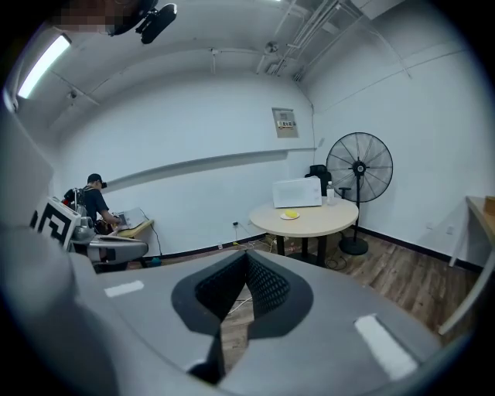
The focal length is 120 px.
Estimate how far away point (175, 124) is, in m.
1.410
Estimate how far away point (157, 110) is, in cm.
130.4
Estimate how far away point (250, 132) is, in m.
1.674
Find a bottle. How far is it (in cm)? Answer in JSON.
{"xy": [330, 192], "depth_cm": 88.5}
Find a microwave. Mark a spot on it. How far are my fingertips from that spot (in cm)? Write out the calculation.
Where the fingertips would meet: pixel (240, 248), depth ≈ 10.7 cm
Microwave: pixel (295, 192), depth ≈ 105.2 cm
Forward = object depth − fingertip depth = 105.2 − 10.7 = 94.5 cm
Right of the fingertips ≈ 44.7 cm
Down from the fingertips ≈ -5.5 cm
Total distance = √(forward² + right² + down²) = √(94.5² + 44.7² + (-5.5)²) = 104.7 cm
